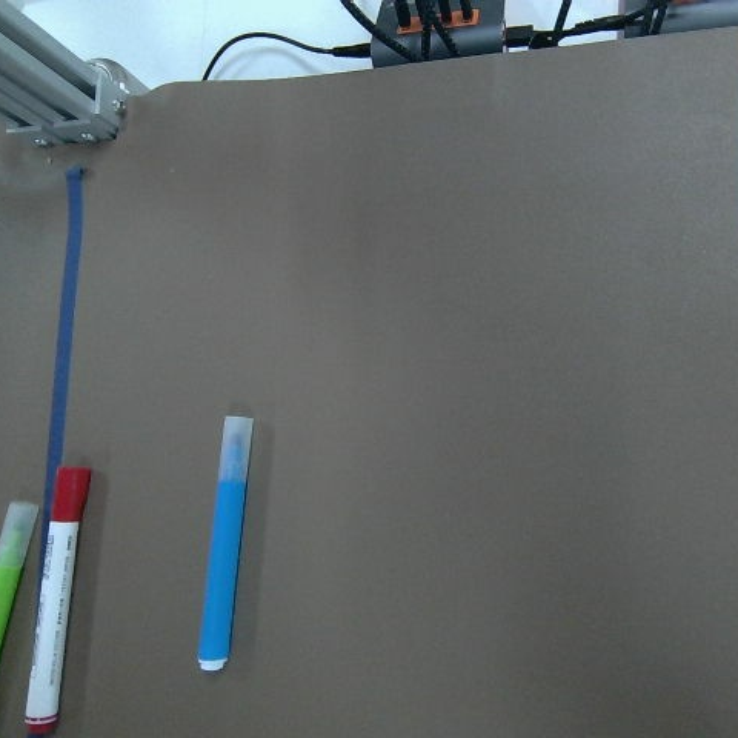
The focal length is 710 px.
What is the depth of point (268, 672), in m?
0.374
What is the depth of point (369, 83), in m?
0.415
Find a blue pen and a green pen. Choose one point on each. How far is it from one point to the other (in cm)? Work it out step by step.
Blue pen: pixel (236, 446), depth ≈ 38.6 cm
Green pen: pixel (20, 518), depth ≈ 41.4 cm
Offset across the image ≈ 14.3 cm
Depth offset = 41.4 - 38.6 = 2.8 cm
Straight-line distance = sqrt(offset across the image^2 + depth offset^2) = sqrt(14.3^2 + 2.8^2) = 14.6 cm
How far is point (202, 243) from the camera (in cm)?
42.2
